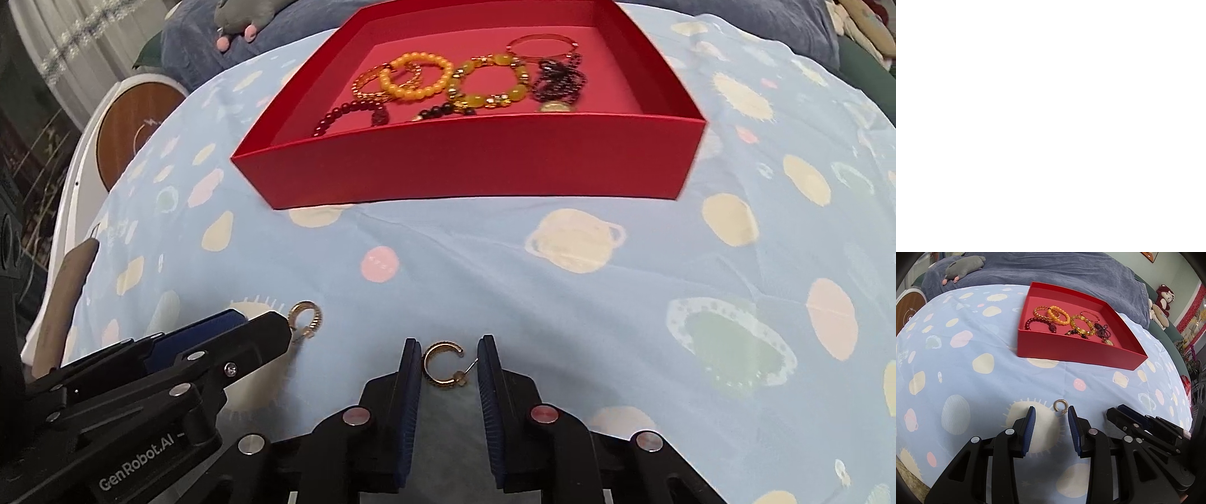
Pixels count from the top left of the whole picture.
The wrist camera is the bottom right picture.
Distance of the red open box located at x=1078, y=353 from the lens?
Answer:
166 mm.
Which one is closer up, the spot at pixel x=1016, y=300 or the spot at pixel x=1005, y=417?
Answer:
The spot at pixel x=1005, y=417.
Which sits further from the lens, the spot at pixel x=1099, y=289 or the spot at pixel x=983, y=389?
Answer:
The spot at pixel x=1099, y=289.
